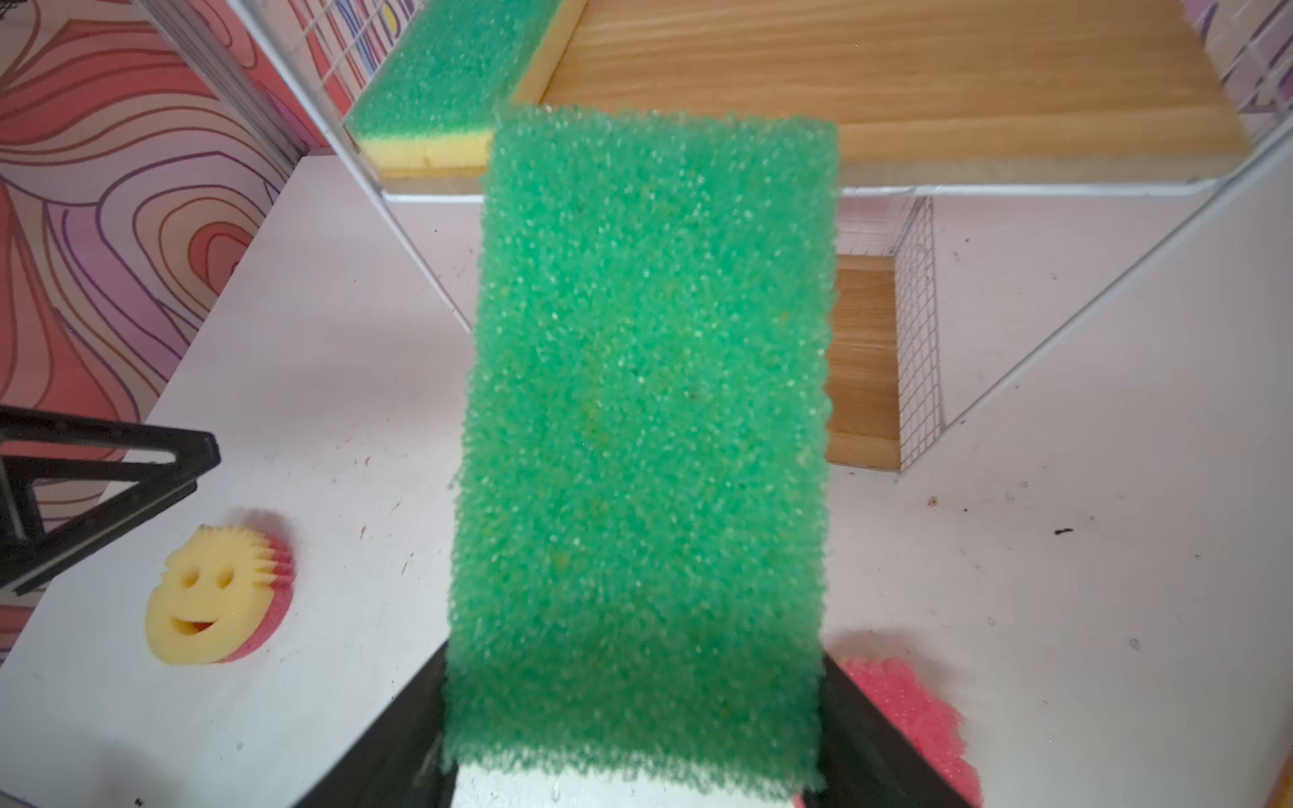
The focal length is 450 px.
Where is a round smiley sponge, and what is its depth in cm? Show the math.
Pixel: (222, 596)
Opposite edges: (161, 578), (279, 623)
Apparent size = √((279 − 161)² + (623 − 578)²) = 126 px
Real size ≈ 10.3 cm
Distance from the camera = focal length × real size ÷ apparent size = 450 × 10.3 ÷ 126 = 36.8 cm
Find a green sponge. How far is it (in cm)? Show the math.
Pixel: (635, 610)
Opposite edges: (463, 443), (825, 460)
Apparent size = √((825 − 463)² + (460 − 443)²) = 362 px
Real size ≈ 6.6 cm
Distance from the camera = focal length × real size ÷ apparent size = 450 × 6.6 ÷ 362 = 8.2 cm
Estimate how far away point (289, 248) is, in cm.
58.9
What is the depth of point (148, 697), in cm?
37.9
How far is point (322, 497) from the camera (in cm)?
42.8
